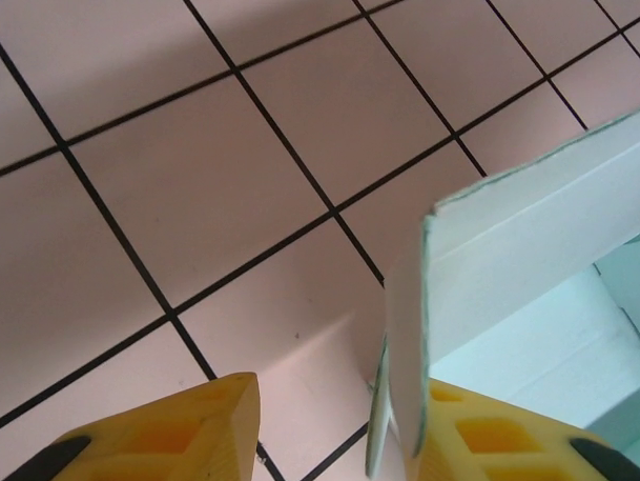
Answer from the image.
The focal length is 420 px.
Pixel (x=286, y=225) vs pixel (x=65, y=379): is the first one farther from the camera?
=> yep
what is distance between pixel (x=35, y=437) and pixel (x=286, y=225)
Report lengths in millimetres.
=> Approximately 145 millimeters.
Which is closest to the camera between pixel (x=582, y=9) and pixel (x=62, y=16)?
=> I'd say pixel (x=62, y=16).
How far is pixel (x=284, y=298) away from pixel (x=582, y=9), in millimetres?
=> It's about 334 millimeters.
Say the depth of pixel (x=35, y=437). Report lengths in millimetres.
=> Estimated at 173 millimeters.
